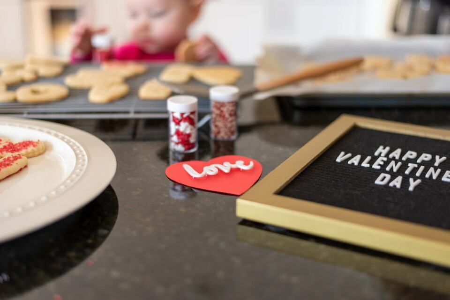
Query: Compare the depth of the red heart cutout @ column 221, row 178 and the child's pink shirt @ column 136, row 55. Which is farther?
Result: The child's pink shirt
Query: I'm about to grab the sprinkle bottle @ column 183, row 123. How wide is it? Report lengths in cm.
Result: Approx. 3.2 centimeters
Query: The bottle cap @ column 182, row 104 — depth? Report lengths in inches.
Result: Approx. 30.4 inches
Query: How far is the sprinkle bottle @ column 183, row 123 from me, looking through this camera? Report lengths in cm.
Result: Approx. 78.0 centimeters
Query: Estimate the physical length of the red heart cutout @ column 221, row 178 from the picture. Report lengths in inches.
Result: Approx. 3.9 inches
